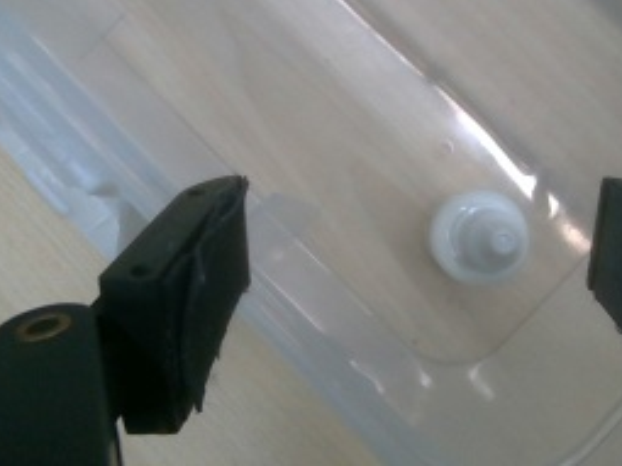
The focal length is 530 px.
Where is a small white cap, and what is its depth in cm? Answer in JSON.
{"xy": [479, 228], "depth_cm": 21.9}
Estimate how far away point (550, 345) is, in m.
0.215
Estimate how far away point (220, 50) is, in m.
0.229
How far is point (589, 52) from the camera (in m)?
0.224
